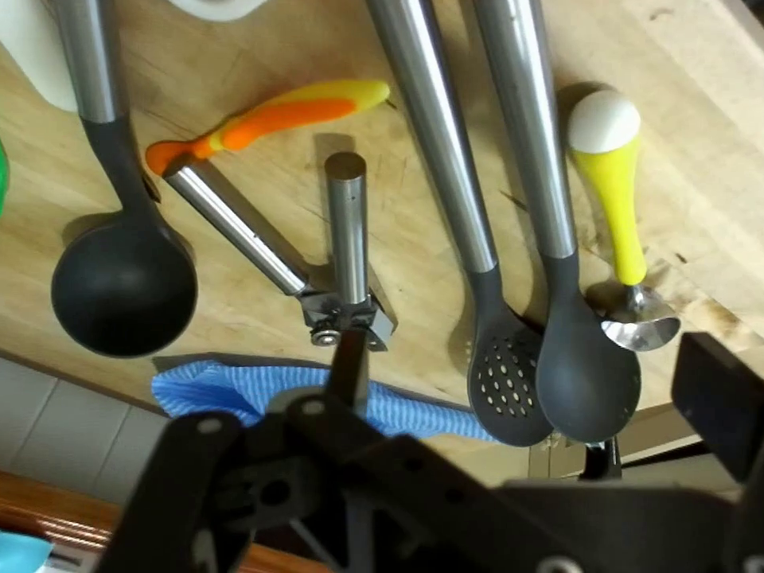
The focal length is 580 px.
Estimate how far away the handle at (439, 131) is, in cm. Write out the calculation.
True span ≈ 2.0 cm
Endpoints: (416, 140), (462, 123)
Span in pixels = √((462 - 416)² + (140 - 123)²) = 49 px
Distance = focal length × true span / span in pixels = 580 × 2.0 / 49 = 23.7 cm
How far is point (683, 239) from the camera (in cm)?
29.8
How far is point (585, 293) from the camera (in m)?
0.338
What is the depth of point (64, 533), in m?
0.480
